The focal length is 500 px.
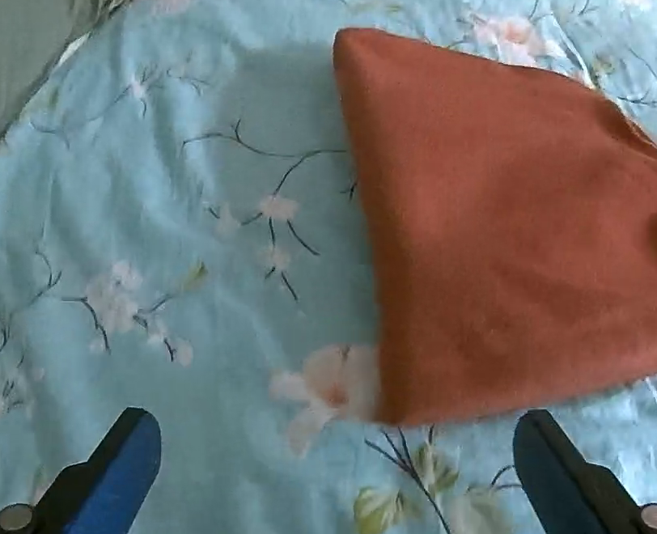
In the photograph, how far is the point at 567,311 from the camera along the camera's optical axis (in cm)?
21.6

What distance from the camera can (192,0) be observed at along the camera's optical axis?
518 millimetres

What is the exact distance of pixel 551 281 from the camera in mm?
226

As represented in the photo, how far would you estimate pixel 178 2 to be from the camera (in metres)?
0.52

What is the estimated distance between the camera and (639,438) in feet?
0.65

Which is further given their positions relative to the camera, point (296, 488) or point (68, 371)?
point (68, 371)

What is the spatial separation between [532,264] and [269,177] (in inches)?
7.51

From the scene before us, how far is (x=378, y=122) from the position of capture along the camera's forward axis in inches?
11.57

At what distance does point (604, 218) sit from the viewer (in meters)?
0.25

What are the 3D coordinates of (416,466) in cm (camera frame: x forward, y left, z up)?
(20.3, -3.8, -8.7)

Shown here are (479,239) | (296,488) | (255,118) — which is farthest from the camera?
(255,118)

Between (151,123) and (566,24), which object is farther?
(566,24)

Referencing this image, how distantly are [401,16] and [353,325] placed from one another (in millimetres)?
369

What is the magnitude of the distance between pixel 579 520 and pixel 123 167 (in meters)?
0.38

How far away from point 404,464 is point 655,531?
14.9 cm

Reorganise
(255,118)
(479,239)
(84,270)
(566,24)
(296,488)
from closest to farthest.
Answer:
(296,488), (479,239), (84,270), (255,118), (566,24)

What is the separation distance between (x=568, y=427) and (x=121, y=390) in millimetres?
225

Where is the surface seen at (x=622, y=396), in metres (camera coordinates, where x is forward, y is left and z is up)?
(0.217, -0.150, -0.065)

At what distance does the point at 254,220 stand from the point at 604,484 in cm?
26.8

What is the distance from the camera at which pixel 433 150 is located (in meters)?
0.28

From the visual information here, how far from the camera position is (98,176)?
362 millimetres

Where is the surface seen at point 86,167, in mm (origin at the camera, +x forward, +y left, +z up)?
(373, 199, 83)

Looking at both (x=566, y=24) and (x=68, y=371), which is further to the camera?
(x=566, y=24)
